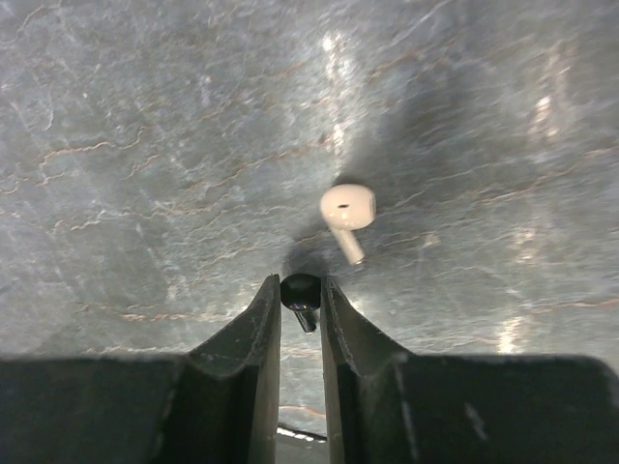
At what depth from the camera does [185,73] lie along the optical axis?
0.131 metres

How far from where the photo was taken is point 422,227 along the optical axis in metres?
0.129

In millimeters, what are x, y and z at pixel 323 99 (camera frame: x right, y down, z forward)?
(5, -42, 120)

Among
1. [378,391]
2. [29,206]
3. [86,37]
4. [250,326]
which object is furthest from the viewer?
[29,206]

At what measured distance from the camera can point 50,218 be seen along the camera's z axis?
193 millimetres

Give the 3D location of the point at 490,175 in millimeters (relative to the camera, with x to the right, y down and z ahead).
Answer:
(55, -17, 114)

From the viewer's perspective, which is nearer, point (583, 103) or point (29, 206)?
point (583, 103)

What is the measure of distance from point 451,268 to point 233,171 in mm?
87

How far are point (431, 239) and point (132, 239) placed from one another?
13.6 cm

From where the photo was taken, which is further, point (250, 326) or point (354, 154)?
point (354, 154)

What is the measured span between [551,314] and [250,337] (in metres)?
0.105

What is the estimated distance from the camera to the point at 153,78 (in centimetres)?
13.6

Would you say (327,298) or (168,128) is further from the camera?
(168,128)

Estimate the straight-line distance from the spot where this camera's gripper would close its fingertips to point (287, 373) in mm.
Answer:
63

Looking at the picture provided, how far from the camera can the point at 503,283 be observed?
12.9 centimetres

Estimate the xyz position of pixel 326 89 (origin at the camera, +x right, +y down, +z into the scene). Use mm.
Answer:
(6, -45, 118)

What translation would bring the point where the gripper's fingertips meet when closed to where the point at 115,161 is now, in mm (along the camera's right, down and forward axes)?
(-80, -51, 11)

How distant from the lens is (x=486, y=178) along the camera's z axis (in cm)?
11.5

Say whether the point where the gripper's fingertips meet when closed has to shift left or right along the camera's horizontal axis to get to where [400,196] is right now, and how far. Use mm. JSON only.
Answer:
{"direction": "right", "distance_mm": 33}

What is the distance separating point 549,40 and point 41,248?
0.245m

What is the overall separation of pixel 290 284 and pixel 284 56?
8.2 cm

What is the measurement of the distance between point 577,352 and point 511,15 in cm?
11.2

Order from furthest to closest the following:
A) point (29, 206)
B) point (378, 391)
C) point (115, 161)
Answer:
point (29, 206)
point (115, 161)
point (378, 391)

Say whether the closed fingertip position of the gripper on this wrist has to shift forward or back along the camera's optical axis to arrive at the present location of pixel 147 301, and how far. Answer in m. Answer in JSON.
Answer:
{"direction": "forward", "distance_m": 0.049}

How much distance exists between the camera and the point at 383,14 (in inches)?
4.08

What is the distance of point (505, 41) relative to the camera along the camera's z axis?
0.320 ft

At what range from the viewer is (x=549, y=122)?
0.336 ft
